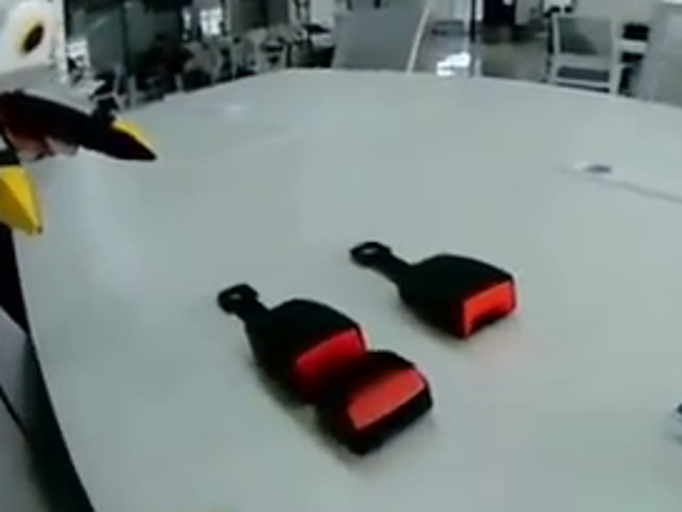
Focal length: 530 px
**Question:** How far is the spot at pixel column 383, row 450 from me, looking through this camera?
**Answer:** 24.2 centimetres.

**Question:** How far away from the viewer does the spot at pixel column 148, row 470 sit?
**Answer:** 24.8 centimetres.

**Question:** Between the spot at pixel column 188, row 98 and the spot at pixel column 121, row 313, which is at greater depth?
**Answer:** The spot at pixel column 188, row 98.

